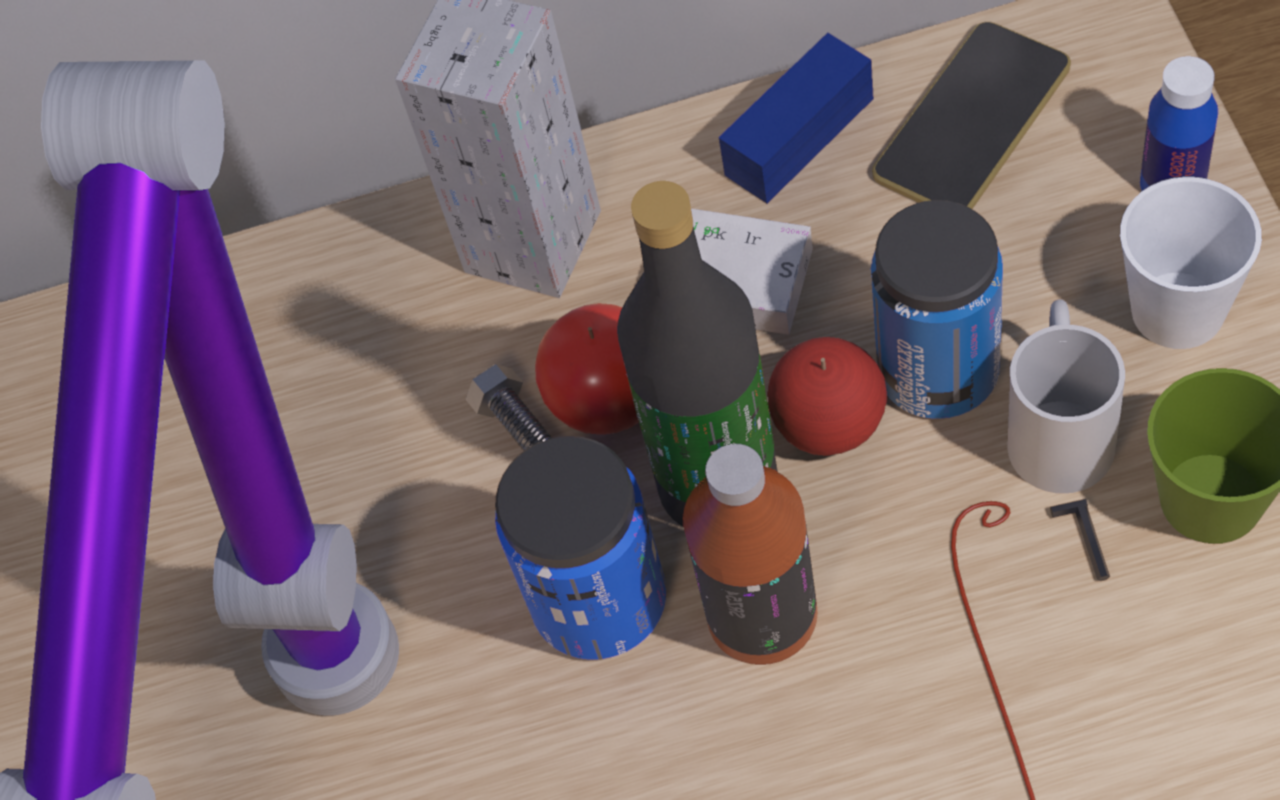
(1) Give the depth of the box at (501, 140) relative to the camera. (Unit: centimetres)
Solution: Around 128 cm
(2) At what distance from the camera does the bottle at (688, 352) appear? (Unit: centimetres)
Solution: Around 116 cm
(3) Compute the depth of the hex key at (1086, 532) in camera coordinates. (Unit: centimetres)
Solution: Around 129 cm
